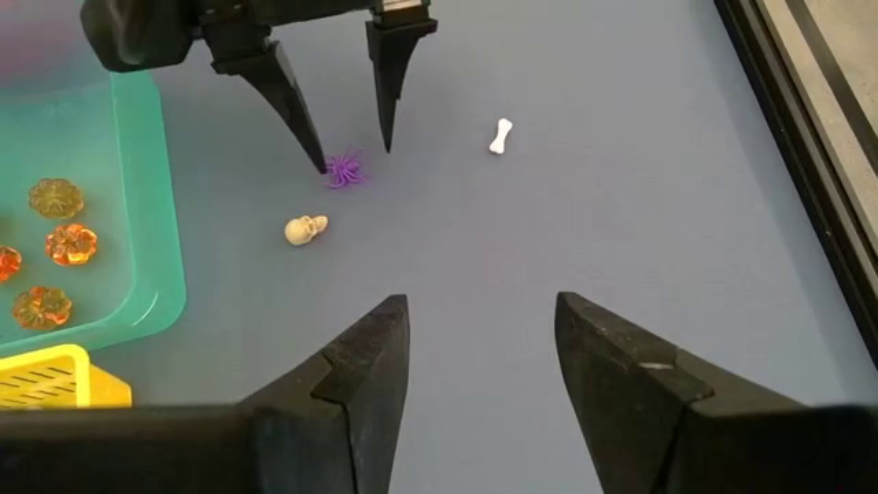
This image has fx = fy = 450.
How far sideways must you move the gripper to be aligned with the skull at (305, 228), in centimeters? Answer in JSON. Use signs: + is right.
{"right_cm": -9}
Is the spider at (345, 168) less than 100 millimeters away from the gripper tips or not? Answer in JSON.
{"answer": false}
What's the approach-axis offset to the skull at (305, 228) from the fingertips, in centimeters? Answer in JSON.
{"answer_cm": 15}
